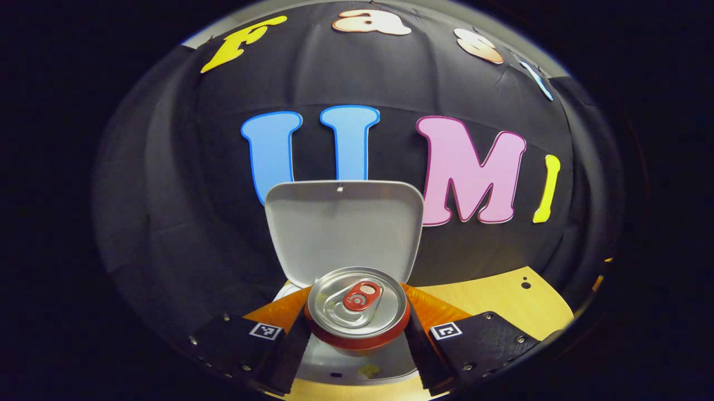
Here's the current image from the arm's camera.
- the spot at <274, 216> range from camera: 210 millimetres
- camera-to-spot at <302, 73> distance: 309 millimetres
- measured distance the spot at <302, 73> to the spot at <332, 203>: 391 millimetres
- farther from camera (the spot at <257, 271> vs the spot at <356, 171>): The spot at <257, 271>
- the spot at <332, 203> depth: 203 millimetres
